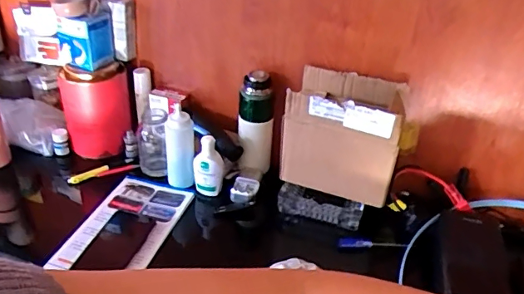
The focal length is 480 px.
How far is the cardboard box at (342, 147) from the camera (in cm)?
82.8
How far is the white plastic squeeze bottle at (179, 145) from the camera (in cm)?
93.3
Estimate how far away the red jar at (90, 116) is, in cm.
100.0
